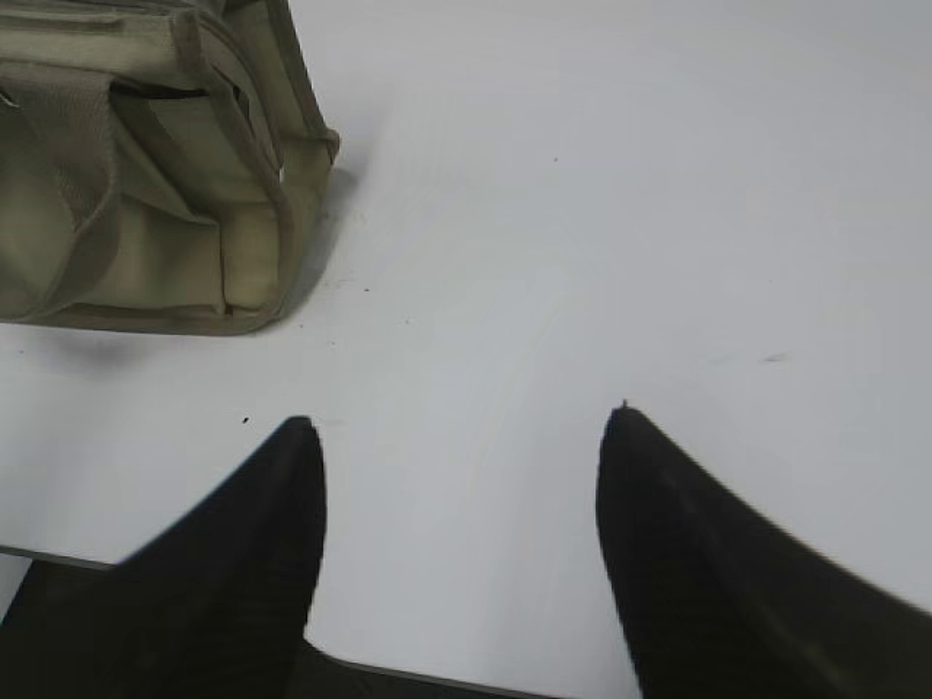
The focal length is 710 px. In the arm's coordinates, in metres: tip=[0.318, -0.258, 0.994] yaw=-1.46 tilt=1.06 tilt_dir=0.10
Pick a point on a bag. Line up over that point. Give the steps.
Bag: pixel (162, 219)
Where the gripper would land: (447, 695)
Offset right in the image ~ -0.155 m
Offset up in the image ~ 0.228 m
Image right, in the arm's axes = (cos(yaw), sin(yaw)) = (cos(-1.46), sin(-1.46)) = (0.111, -0.994)
Image up, in the arm's axes = (-sin(yaw), cos(yaw)) = (0.994, 0.111)
Move = offset right * image right + offset up * image up = -0.155 * (0.111, -0.994) + 0.228 * (0.994, 0.111) = (0.209, 0.179) m
Target = tip + move = (0.318, -0.258) + (0.209, 0.179) = (0.527, -0.079) m
Length of the move = sqrt(0.209**2 + 0.179**2) = 0.275 m
Lined up already (within 0.02 m)? 0.275 >= 0.02, so no
